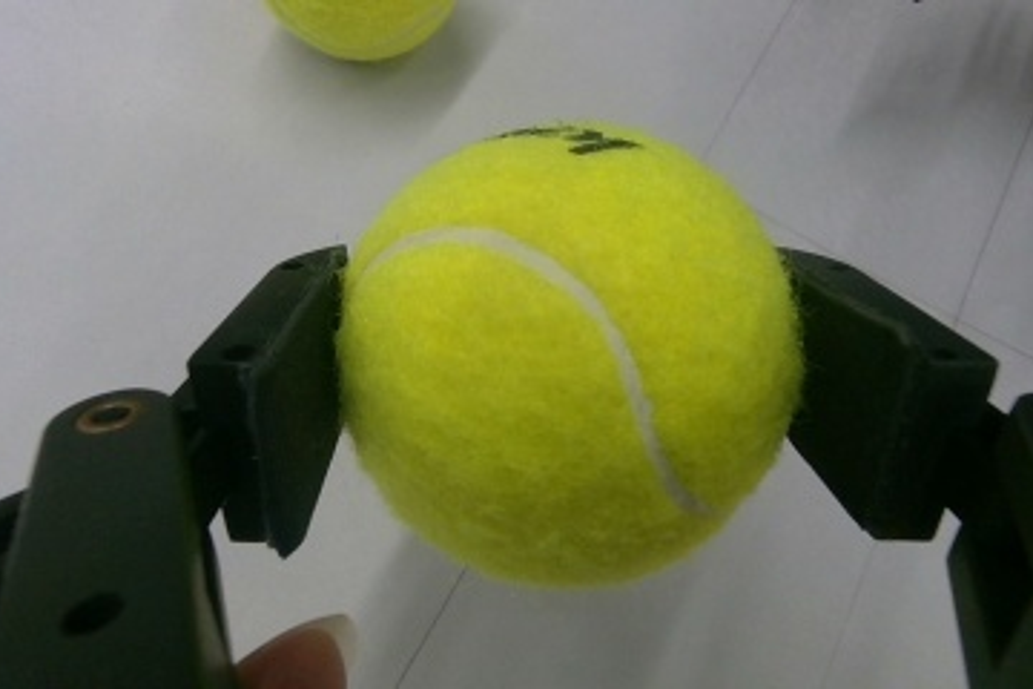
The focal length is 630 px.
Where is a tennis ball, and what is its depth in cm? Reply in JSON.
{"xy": [569, 345], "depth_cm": 7.7}
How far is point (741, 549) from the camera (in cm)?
16.5
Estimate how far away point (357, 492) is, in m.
0.162
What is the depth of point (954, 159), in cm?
21.3
